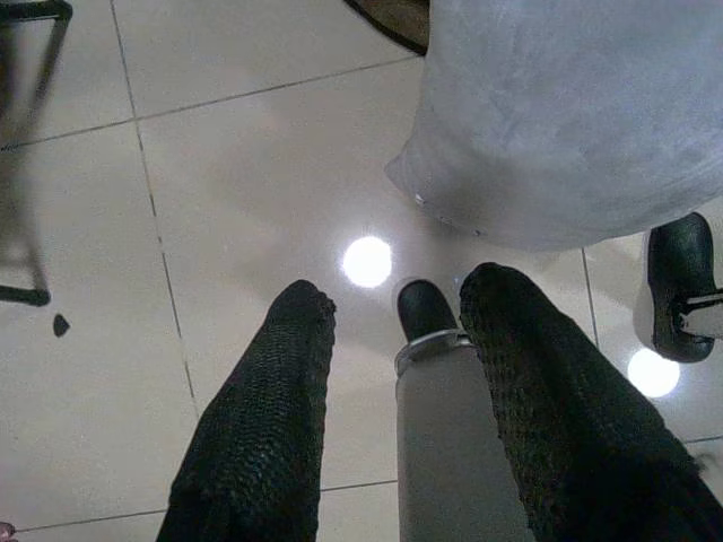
What's the depth of the surface at <106, 155> in this frame in inches? Round it. Digits only. 28
How far does the camera sit from the surface at <473, 298> in inches? Round it. Digits only. 4
Which object has the greater depth, the surface at <393, 72> or the surface at <432, 104>? surface at <393, 72>
What depth does the camera see the surface at <308, 66> at in inches? Round it. Digits only. 26
Is the gap between the camera and the surface at <707, 286> smaller than 10 inches? No
what's the real distance the surface at <707, 286> to the surface at <106, 155>
Measure in inches. Round it. Digits only. 34
